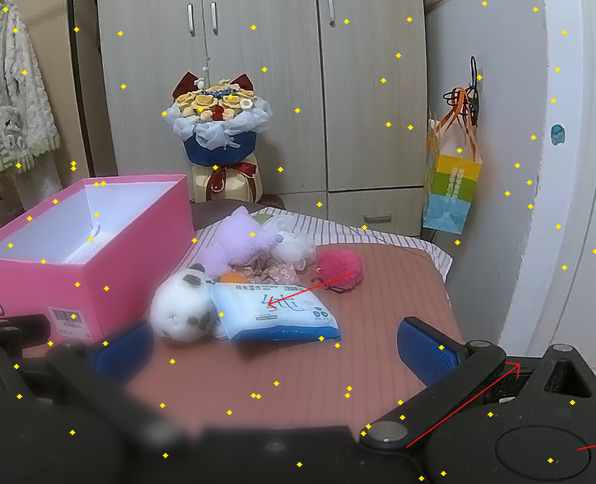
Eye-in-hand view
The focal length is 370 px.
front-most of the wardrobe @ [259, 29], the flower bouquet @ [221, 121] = The flower bouquet.
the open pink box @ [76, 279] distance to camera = 31.1 cm.
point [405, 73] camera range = 110.5 cm.
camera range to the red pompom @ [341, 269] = 45.4 cm.
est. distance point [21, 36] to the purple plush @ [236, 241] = 121.9 cm.
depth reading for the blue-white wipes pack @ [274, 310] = 36.5 cm.
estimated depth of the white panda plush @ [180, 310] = 34.7 cm.
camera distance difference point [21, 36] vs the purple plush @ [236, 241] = 46.4 cm.
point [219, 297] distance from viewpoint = 36.7 cm.
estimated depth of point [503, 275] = 74.0 cm.
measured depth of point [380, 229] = 134.5 cm.
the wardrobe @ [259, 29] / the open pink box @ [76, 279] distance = 98.9 cm.
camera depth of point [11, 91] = 94.6 cm.
